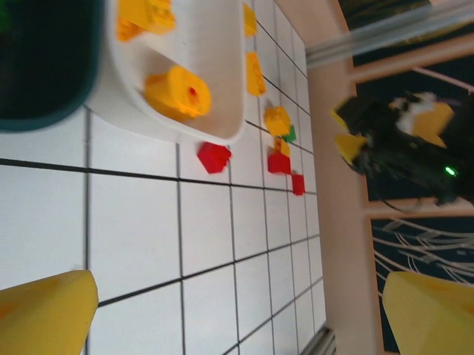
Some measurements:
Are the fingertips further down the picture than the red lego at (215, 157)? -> Yes.
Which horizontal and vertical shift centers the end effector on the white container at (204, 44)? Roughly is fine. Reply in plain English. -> Lining the jaws up with the white container requires a translation of 4 centimetres left and 6 centimetres up.
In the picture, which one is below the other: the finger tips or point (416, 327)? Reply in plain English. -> Point (416, 327) appears below the finger tips in the picture.
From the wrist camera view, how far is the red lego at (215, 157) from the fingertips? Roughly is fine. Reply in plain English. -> Distance from the fingertips to the red lego at (215, 157): 25 centimetres.
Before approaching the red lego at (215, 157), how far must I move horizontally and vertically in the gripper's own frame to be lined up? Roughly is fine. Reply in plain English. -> The in-plane displacement from the gripper axis to the red lego at (215, 157) amounts to 3 centimetres left and 5 centimetres down.
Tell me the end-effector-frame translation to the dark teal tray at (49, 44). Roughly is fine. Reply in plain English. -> For the tool tip to get to the dark teal tray, move it 12 centimetres left, 7 centimetres up and 13 centimetres forward.
